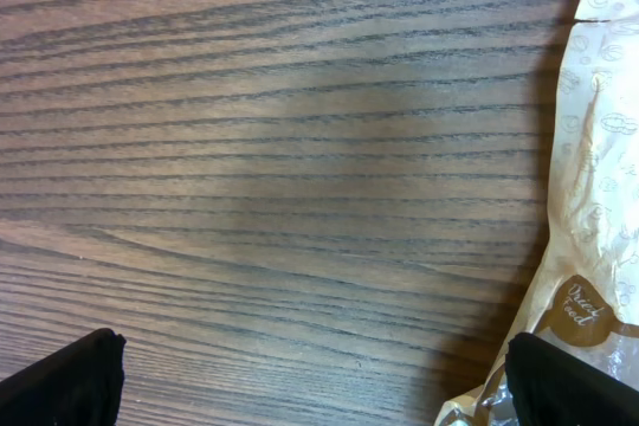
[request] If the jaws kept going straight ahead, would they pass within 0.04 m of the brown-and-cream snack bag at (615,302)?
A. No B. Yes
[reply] A
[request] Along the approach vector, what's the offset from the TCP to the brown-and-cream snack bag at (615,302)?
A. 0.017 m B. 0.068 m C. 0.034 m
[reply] A
